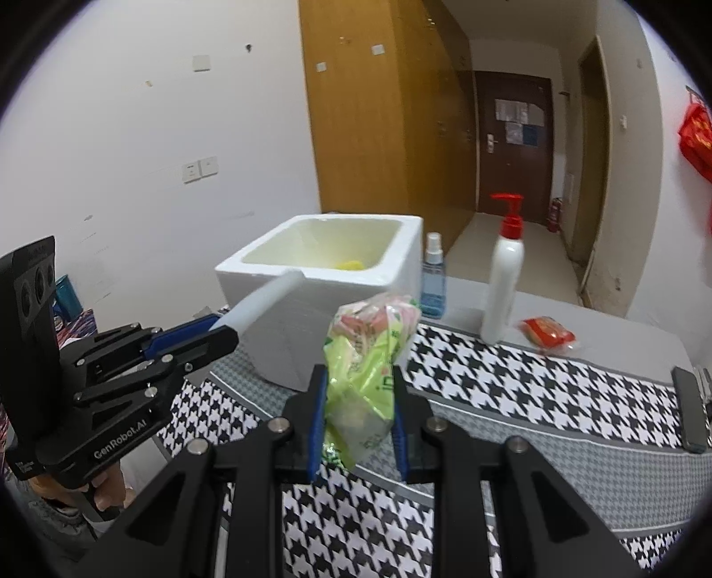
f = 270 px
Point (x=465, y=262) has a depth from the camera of 216.3 cm.
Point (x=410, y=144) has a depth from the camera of 123.6 cm.
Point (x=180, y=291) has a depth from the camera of 100.8 cm.
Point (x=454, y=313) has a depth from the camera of 41.2 cm.
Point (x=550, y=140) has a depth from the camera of 229.5 cm.
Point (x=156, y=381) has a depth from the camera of 11.0 cm.
